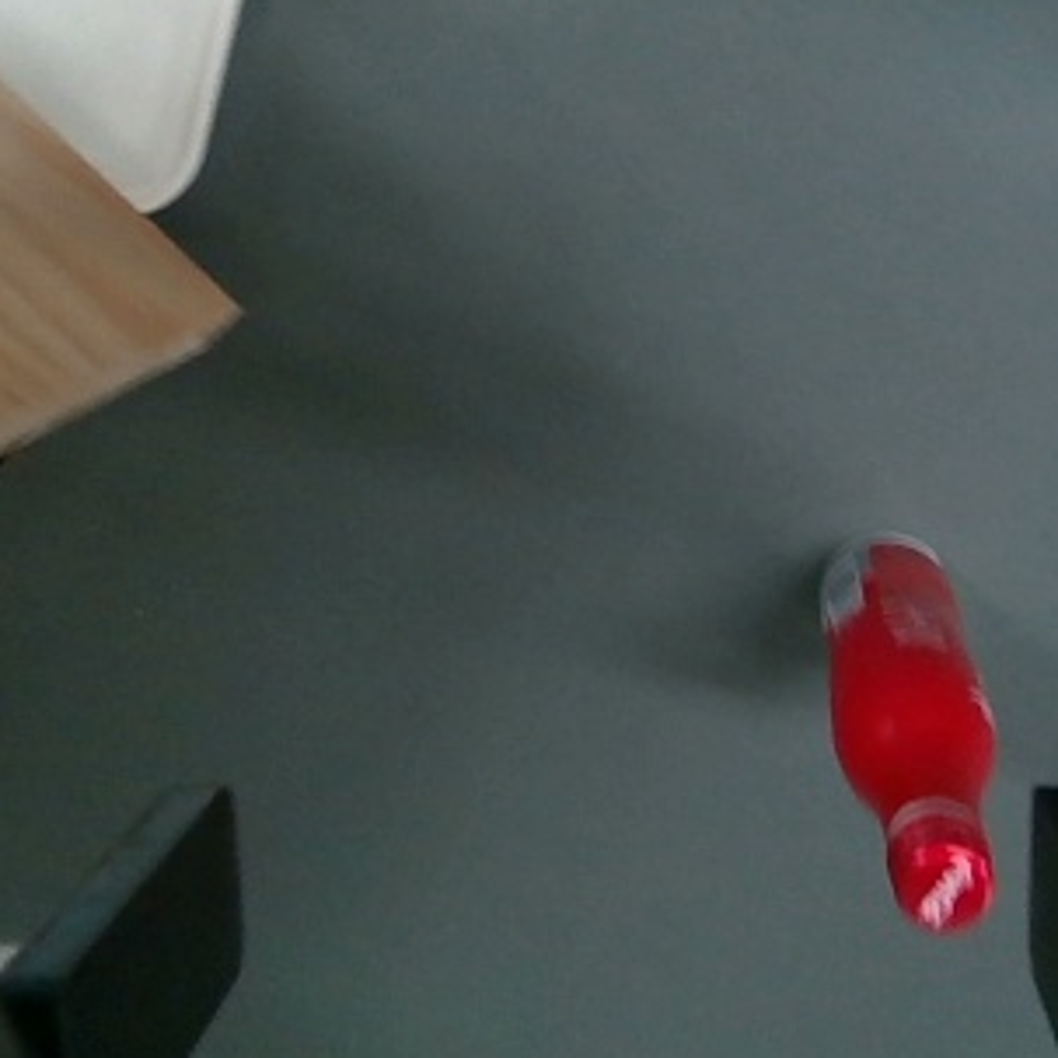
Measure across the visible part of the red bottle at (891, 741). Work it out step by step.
True size ≈ 5.0 cm
Opposite edges: (839, 758), (989, 712)
Size in pixels = √((989 − 839)² + (758 − 712)²) = 157 px
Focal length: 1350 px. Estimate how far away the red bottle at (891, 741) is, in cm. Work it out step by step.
Depth = focal length × true size ÷ size in pixels = 1350 × 5.0 ÷ 157 = 43.0 cm
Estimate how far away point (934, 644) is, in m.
0.457
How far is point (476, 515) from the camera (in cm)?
54.2
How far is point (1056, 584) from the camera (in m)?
0.542
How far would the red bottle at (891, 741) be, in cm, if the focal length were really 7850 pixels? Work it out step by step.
Depth = focal length × true size ÷ size in pixels = 7850 × 5.0 ÷ 157 = 250.0 cm
